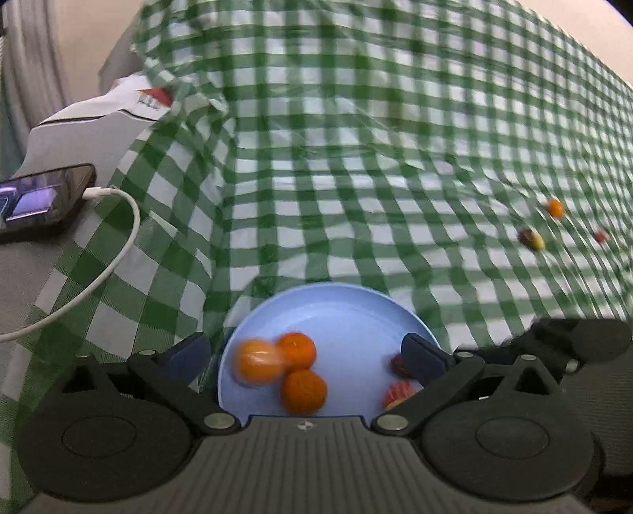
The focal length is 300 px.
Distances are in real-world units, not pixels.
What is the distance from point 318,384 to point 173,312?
0.128 meters

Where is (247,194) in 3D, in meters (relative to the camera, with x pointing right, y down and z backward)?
(-0.089, -0.103, -0.423)

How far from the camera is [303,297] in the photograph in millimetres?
289

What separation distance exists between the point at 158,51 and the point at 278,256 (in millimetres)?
433

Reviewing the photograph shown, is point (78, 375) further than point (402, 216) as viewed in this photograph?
No

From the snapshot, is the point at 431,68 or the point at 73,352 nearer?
the point at 73,352

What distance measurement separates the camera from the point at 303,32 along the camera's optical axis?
1.309 feet

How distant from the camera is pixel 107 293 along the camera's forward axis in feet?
0.562

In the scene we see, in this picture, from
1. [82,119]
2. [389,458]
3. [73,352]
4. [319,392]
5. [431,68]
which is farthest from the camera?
[431,68]

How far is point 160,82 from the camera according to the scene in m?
0.325

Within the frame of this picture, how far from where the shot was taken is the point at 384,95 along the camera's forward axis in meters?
0.465

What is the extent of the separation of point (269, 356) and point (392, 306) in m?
0.130

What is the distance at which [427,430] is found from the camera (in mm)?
54

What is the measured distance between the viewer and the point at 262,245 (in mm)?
351

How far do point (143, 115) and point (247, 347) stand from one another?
291 mm

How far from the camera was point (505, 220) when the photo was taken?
0.421m

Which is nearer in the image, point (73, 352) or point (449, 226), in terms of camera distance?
point (73, 352)

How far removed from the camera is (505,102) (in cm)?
47.8

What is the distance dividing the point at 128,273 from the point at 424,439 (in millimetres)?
218

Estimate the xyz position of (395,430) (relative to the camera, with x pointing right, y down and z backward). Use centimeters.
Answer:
(2.0, 3.7, -5.6)

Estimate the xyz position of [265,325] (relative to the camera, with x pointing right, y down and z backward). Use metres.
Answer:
(-0.039, 0.057, -0.268)

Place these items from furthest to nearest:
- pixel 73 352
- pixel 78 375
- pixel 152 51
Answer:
1. pixel 152 51
2. pixel 73 352
3. pixel 78 375

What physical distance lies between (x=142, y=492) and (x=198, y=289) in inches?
8.92
